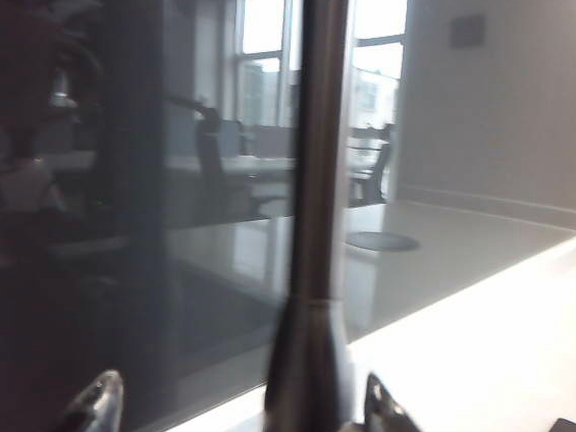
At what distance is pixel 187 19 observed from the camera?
0.761ft

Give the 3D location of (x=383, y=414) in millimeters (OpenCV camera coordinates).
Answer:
(17, 35, 84)

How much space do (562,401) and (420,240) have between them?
7.04 inches

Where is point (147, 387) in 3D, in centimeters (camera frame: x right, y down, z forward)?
(-7.5, 9.2, 24.9)

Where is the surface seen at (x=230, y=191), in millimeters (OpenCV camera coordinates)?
(-34, -15, 271)

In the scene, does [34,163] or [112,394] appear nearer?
[112,394]

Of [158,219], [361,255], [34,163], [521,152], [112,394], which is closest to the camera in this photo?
[112,394]

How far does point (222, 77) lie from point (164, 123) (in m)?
0.045

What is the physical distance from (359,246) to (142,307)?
0.624 ft

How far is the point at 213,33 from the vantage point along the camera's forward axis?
244 mm

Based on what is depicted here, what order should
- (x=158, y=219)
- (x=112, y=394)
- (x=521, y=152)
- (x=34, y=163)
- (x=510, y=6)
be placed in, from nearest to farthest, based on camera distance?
(x=112, y=394) < (x=34, y=163) < (x=158, y=219) < (x=510, y=6) < (x=521, y=152)

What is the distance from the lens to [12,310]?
19.7 cm

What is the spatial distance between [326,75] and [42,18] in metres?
0.117

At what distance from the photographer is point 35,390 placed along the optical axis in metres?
0.209

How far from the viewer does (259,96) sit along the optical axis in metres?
0.274

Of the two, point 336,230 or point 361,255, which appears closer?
point 336,230

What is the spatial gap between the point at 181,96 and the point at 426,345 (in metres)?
0.326

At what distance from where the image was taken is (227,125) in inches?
10.27

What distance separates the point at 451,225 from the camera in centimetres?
48.9

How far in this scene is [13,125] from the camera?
18.5cm

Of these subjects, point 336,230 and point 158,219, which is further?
point 158,219

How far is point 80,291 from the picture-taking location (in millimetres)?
216

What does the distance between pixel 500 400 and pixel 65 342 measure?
0.350 meters
